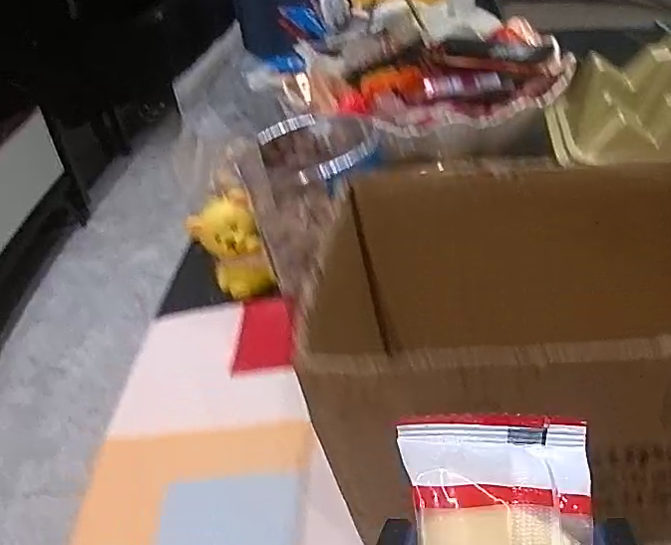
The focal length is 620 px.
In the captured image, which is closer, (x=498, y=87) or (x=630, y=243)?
(x=630, y=243)

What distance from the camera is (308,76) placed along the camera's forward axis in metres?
0.59

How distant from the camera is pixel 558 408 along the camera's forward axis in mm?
207

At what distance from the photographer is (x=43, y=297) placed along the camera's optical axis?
149.9 centimetres

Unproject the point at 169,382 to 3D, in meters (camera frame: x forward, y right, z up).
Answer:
(0.470, -0.133, -0.080)

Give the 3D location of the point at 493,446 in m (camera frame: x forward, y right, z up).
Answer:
(0.125, 0.033, -0.038)

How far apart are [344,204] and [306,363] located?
0.397 feet

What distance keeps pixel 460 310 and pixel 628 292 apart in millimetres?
104

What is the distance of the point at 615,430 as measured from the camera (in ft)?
0.69

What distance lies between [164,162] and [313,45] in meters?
1.24

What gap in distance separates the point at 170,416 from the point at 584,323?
11.81 inches

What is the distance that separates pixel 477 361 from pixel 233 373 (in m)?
0.29

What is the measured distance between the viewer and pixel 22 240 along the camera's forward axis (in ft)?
4.79

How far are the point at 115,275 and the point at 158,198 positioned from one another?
36.1 centimetres

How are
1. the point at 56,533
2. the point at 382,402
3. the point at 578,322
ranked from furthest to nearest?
the point at 56,533
the point at 578,322
the point at 382,402

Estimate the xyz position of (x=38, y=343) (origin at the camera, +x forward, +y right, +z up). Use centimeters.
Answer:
(134.2, -72.0, -13.2)

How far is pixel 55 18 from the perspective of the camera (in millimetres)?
1441

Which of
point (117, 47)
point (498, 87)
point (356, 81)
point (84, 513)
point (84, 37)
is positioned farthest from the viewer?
point (117, 47)

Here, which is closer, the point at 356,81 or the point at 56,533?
the point at 356,81

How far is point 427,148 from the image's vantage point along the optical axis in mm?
487

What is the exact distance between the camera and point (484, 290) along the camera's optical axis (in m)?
0.36

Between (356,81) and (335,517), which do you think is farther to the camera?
(356,81)

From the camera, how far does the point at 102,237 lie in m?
1.66
